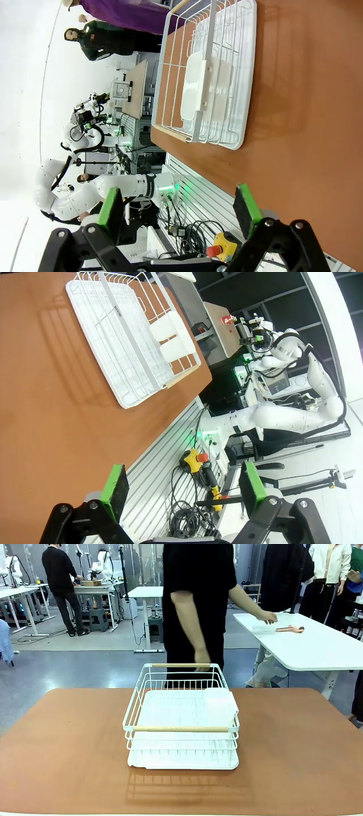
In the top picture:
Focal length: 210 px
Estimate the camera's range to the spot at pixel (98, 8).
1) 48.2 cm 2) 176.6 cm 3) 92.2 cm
2

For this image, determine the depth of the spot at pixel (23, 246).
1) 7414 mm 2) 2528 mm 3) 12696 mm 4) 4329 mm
2

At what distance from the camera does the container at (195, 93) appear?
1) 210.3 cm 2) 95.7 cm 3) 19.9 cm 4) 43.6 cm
4

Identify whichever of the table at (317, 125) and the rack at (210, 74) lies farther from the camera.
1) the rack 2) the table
1

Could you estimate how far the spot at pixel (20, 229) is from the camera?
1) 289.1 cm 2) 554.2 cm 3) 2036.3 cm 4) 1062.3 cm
1

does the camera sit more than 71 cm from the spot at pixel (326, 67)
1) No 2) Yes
1

